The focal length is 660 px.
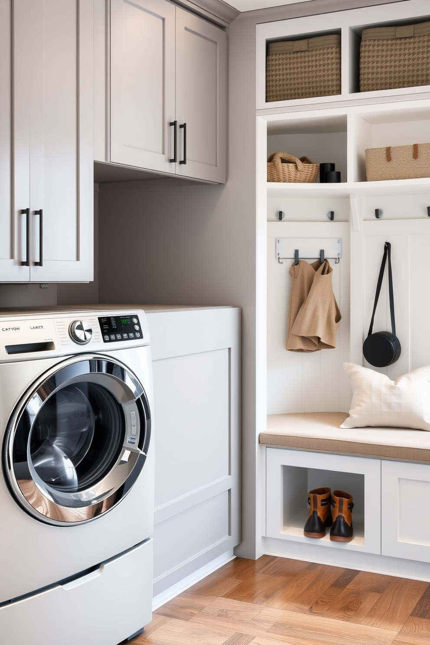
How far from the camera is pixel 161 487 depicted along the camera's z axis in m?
2.37

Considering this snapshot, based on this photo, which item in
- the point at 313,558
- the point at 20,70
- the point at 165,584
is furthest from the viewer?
the point at 313,558

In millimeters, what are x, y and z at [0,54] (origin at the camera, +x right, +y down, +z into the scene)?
(-601, -748, 1834)

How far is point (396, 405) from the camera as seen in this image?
2.80 meters

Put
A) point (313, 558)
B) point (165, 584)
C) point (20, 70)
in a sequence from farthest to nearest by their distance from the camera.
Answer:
point (313, 558) → point (165, 584) → point (20, 70)

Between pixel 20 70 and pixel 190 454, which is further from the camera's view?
pixel 190 454

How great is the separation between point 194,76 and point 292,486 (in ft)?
6.10

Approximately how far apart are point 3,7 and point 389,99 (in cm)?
155

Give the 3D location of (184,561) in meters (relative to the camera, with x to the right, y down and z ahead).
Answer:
(-0.12, 0.92, 2.53)

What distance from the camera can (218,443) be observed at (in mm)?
2725

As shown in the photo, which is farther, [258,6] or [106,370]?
[258,6]

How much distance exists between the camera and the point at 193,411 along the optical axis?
8.38 feet

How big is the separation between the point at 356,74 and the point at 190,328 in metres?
1.35

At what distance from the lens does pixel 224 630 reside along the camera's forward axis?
225cm

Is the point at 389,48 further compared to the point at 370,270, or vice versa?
the point at 370,270

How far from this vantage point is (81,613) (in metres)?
1.89

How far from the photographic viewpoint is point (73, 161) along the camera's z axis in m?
2.10

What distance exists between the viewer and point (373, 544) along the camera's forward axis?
269 centimetres

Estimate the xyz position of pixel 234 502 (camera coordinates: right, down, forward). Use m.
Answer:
(0.09, 0.78, 2.86)

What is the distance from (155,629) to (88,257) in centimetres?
129

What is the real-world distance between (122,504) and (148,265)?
1333mm

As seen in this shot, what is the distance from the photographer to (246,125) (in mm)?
2844

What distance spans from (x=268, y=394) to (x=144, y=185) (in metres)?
1.20
